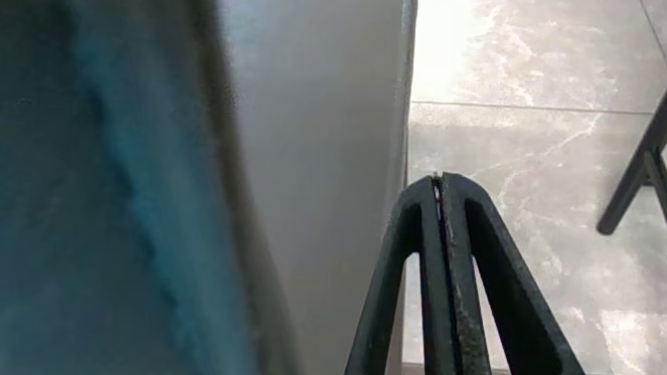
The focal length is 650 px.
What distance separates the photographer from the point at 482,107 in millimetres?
1294

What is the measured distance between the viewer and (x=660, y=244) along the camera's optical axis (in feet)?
3.271

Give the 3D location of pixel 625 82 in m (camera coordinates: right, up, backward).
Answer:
(0.625, 0.225, -1.339)

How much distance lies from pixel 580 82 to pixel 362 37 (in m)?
1.121

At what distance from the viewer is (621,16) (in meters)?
1.543

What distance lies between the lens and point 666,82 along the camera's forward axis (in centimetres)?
132.8

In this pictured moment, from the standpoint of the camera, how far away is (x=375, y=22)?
1.187 feet

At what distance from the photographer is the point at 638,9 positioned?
1566 millimetres

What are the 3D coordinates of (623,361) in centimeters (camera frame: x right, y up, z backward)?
(39.8, -23.9, -84.2)

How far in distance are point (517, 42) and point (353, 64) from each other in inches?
48.99

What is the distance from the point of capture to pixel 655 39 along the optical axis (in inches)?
57.44

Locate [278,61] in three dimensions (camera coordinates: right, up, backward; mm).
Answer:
(-28, 65, -343)

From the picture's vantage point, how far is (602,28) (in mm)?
1506

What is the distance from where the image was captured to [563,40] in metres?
1.474
